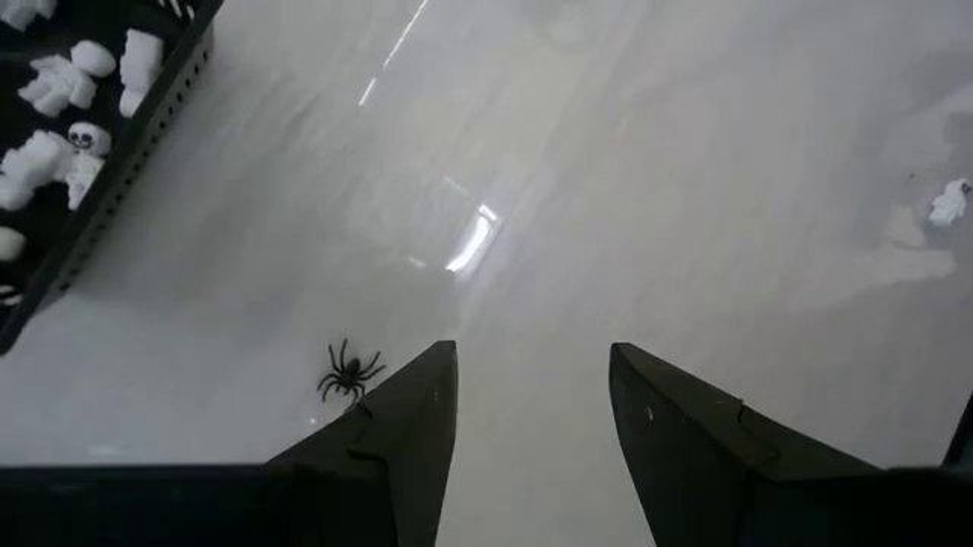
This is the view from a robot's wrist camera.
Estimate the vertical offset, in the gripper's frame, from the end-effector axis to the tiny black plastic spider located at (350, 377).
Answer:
down: 7.4 cm
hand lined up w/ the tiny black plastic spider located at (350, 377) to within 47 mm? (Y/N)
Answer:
N
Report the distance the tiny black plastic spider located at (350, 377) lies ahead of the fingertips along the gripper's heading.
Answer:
approximately 11.6 cm
